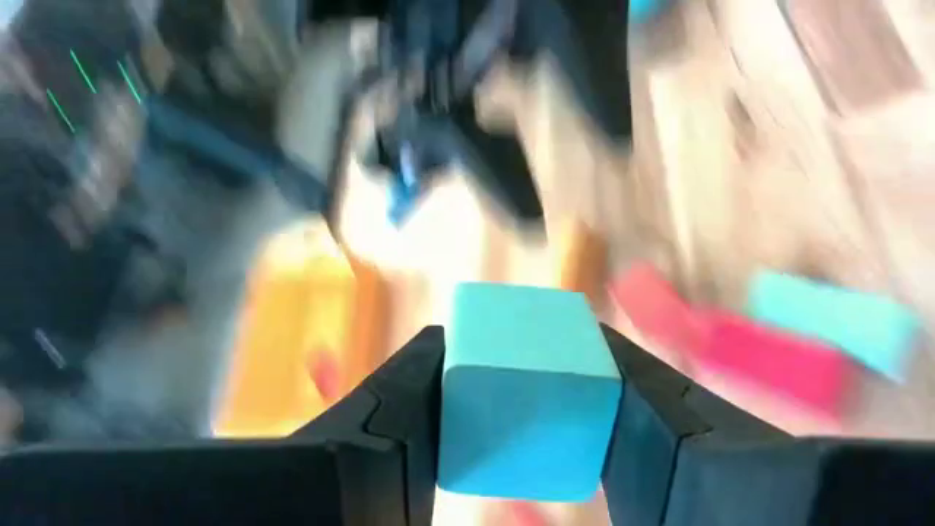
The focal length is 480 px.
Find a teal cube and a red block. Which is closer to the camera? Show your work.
Teal cube: pixel (531, 379), depth ≈ 7.8 cm
Red block: pixel (796, 366), depth ≈ 21.4 cm
Comparison: 7.8 < 21.4
Closer to the camera: teal cube
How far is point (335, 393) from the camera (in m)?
0.397
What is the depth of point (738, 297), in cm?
26.6
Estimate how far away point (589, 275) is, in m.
0.331
